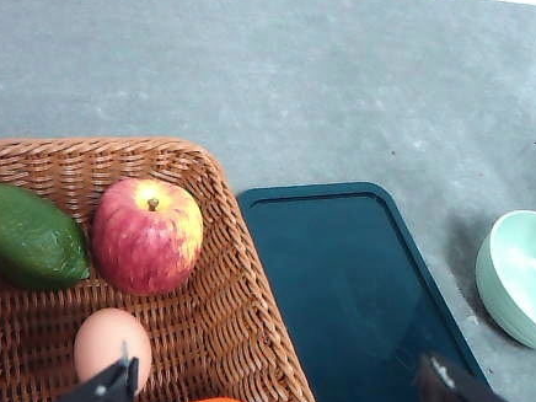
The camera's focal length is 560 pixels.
Vertical direction in the photo, the red-yellow apple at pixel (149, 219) to the tray at pixel (362, 306): down.
To be in the horizontal centre of the wrist-camera image, the tray at pixel (362, 306) would need to be nudged to the left.
In the photo, the tray at pixel (362, 306) appears, relative to the green fruit at pixel (20, 237), more to the right.
Considering only the image's vertical axis, the way the tray at pixel (362, 306) lies from the green fruit at pixel (20, 237) is down.
The side of the image the green fruit at pixel (20, 237) must move toward to reach the red-yellow apple is the right.
